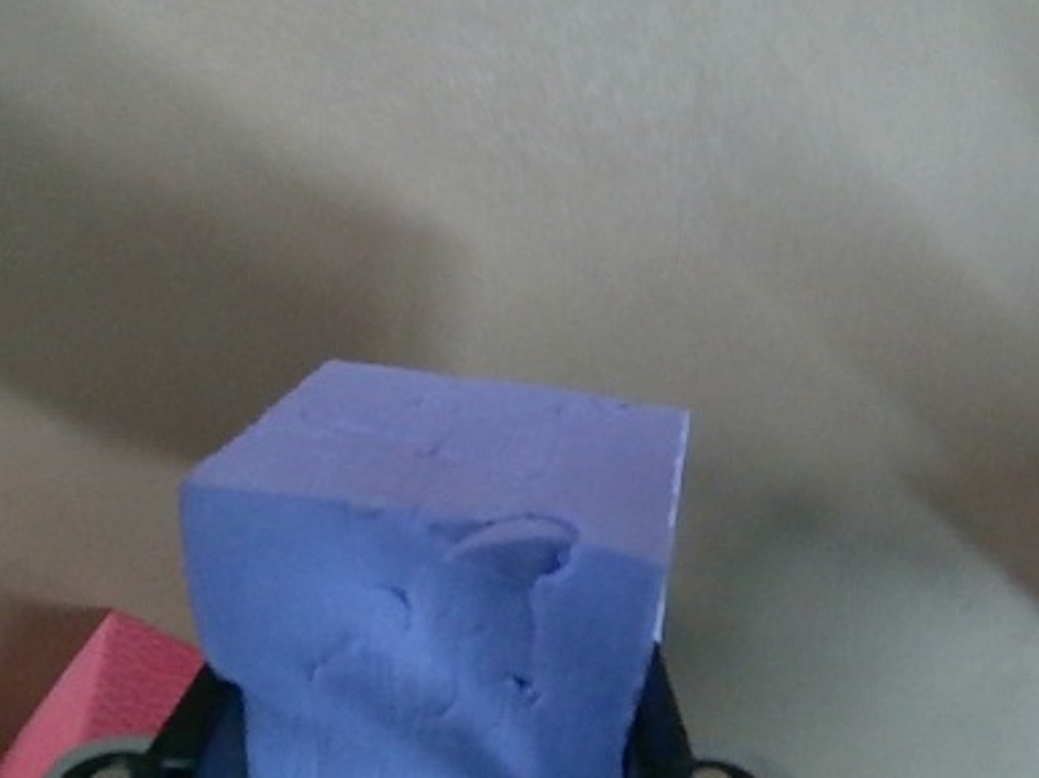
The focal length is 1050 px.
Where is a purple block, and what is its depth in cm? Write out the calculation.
Pixel: (426, 558)
Endpoints: (196, 610), (639, 685)
Apparent size = √((639 − 196)² + (685 − 610)²) = 449 px
Actual size ≈ 5.7 cm
Depth = focal length × actual size ÷ apparent size = 1050 × 5.7 ÷ 449 = 13.3 cm
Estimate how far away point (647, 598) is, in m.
0.12
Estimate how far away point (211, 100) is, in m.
0.22
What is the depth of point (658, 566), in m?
0.12
